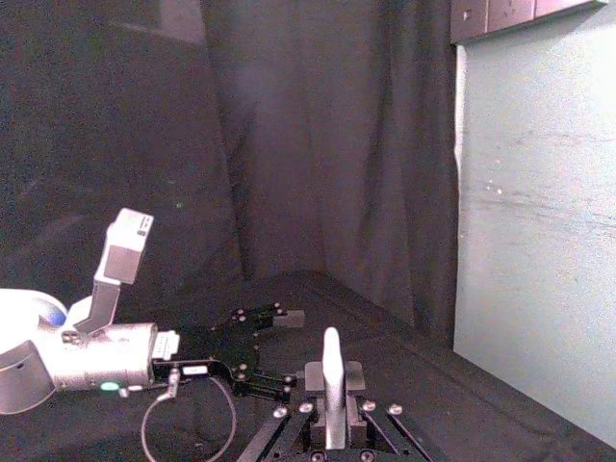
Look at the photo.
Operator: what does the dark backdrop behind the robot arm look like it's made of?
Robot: It looks like it's made of fabric.
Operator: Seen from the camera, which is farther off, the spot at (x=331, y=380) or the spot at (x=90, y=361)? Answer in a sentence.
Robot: For the spot at (x=331, y=380) versus the spot at (x=90, y=361), the deeper object is the spot at (x=90, y=361).
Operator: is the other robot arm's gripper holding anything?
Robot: No, its jaws are open and empty.
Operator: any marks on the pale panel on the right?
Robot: faint dark streaks and small white specks
